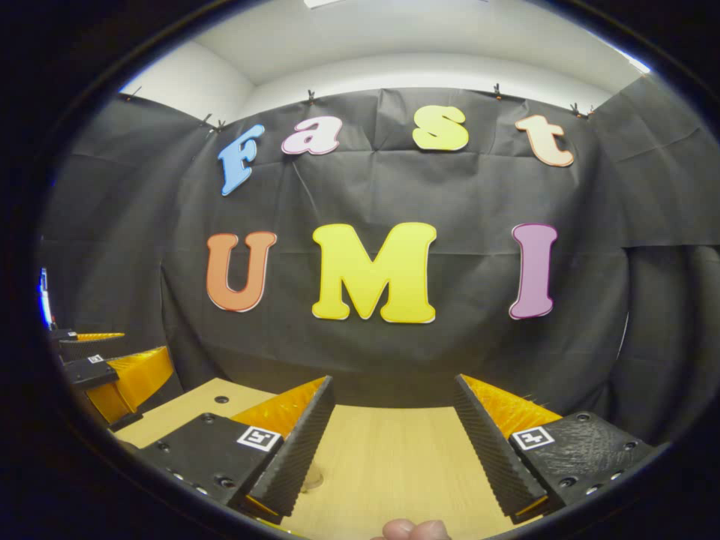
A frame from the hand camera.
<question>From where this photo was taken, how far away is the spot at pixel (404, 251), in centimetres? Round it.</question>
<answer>63 centimetres</answer>
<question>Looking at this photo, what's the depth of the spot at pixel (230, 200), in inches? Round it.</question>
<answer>30 inches</answer>
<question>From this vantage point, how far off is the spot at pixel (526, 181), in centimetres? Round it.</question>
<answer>57 centimetres</answer>
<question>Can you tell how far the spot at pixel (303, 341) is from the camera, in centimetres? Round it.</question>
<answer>67 centimetres</answer>
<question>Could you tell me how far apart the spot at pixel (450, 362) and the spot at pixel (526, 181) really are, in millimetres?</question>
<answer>675 millimetres</answer>
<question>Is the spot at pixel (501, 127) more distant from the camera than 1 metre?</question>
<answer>no</answer>
